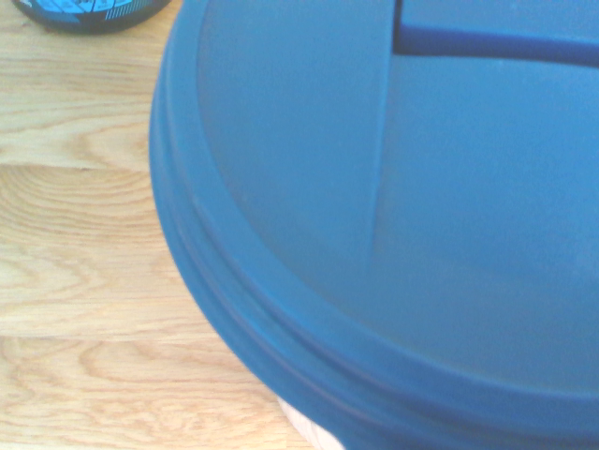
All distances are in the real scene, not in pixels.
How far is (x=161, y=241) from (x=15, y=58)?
170 mm

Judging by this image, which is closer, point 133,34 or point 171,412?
point 171,412

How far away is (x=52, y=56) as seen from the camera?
0.378 meters

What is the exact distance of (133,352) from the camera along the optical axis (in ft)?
0.968

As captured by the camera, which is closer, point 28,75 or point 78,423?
point 78,423

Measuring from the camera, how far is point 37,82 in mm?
369

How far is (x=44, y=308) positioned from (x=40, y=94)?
144 mm

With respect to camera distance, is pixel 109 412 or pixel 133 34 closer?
pixel 109 412

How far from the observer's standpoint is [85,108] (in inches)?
14.20

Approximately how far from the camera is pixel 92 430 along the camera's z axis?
10.97 inches

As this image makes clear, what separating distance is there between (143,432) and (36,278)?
104 mm

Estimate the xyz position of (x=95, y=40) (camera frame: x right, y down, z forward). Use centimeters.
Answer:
(-13.6, -12.5, 38.4)

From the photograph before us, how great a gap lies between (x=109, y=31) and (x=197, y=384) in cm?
24.3

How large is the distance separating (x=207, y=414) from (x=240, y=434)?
0.019m

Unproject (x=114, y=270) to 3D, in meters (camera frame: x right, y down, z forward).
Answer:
(-0.102, 0.024, 0.314)

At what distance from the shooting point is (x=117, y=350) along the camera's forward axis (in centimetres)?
29.5

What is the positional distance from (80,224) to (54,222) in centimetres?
1.4

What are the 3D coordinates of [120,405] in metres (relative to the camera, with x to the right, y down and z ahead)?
(-0.089, 0.089, 0.284)

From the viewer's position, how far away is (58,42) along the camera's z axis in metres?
0.383

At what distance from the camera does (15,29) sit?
38.7 centimetres

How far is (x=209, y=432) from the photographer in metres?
0.278
